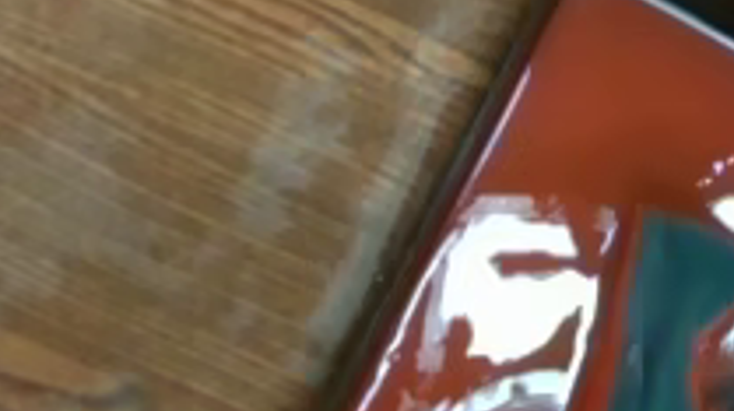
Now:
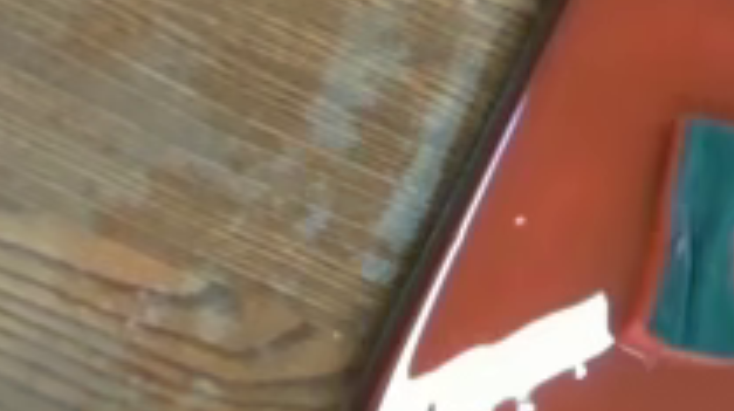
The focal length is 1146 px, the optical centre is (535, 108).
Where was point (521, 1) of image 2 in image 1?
[471, 73]
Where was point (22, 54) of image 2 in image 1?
out of view
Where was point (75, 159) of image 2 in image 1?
out of view
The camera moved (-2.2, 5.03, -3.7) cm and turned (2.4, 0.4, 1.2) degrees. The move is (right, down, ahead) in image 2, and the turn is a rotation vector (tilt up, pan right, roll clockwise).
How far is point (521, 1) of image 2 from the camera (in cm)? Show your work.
Match in image 1: (471, 73)
Lens distortion: small
Corrected for the turn = (471, 73) rotated by (-2.4, -0.4, -1.2) degrees = (463, 122)
Shift in y = 122 − 1 = 121 px
Pixels from centre = 122 − 108 = 14 px
Depth = (focal length × move down − pixels from centre × move ahead) / shift = (1146 × 5.03 − 14 × (-3.7)) / 121 = (5764.38 − (-51.8)) / 121 = 5816.18 / 121 = 48.1 cm
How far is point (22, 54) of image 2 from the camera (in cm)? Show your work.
Match in image 1: out of view, so can't triangulate
Depth ≈ 44.3 cm
